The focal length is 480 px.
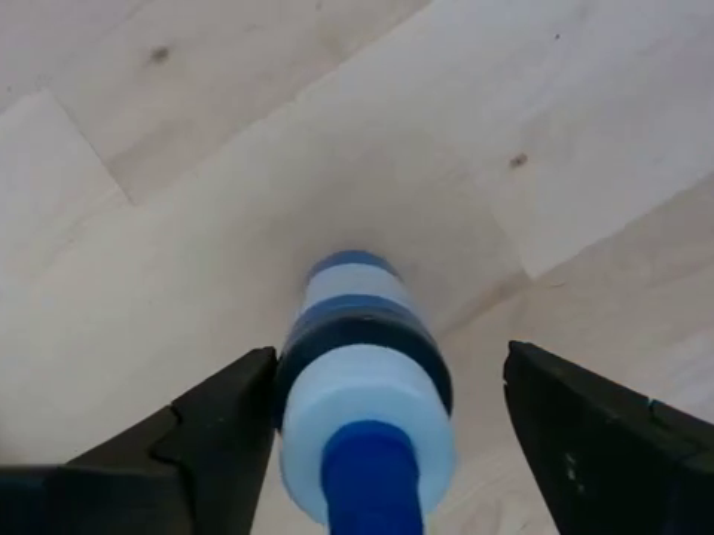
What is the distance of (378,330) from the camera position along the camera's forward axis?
0.081m

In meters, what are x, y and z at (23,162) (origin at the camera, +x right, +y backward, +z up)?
(-0.106, -0.149, 0.033)

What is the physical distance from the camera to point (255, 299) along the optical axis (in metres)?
0.162

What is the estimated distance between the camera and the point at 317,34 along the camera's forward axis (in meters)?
0.144

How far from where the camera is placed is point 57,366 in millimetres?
164

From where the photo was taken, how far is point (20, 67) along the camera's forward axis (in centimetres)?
14.3

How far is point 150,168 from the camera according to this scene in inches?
5.93

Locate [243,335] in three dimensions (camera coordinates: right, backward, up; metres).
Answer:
(-0.039, -0.164, -0.023)

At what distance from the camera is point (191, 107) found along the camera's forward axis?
0.147 metres

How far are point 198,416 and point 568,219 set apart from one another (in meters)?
0.134

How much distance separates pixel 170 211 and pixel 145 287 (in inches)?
1.08

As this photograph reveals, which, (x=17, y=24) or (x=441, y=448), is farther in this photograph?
(x=17, y=24)

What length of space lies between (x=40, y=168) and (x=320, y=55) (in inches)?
3.75

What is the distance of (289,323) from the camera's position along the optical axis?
163 mm

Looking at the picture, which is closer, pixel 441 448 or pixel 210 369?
pixel 441 448

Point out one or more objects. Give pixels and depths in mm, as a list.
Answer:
- blue bottle (362,393): 67 mm

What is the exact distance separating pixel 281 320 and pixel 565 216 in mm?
100

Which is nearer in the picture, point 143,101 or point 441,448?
point 441,448
